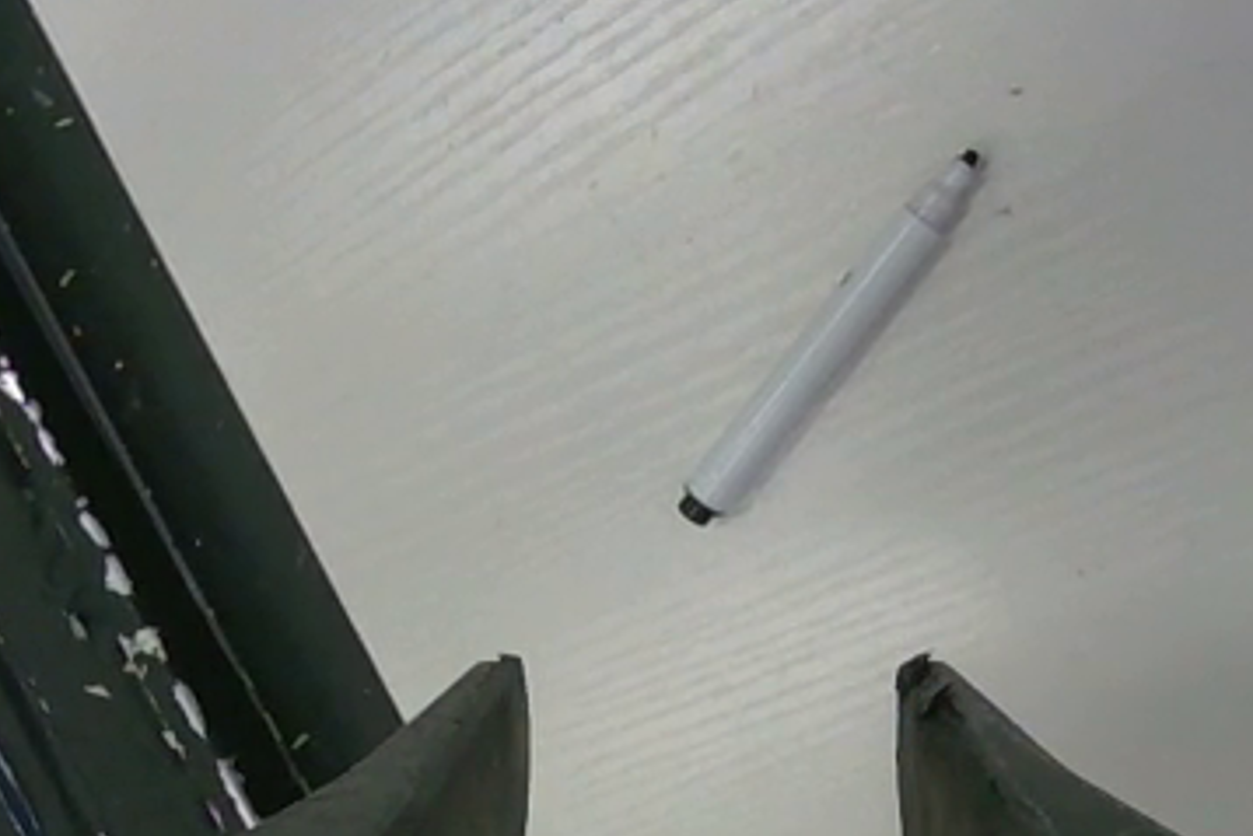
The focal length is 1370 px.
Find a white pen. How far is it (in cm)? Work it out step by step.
Position in the image: (894, 267)
Endpoints: (693, 523), (979, 155)
Size in the image = √((979 - 693)² + (523 - 155)²) = 466 px
Real size ≈ 8.5 cm
Depth = focal length × real size / size in the image = 1370 × 8.5 / 466 = 25.0 cm
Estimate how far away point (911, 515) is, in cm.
25.7
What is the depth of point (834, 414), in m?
0.258
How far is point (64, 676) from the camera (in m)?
0.318
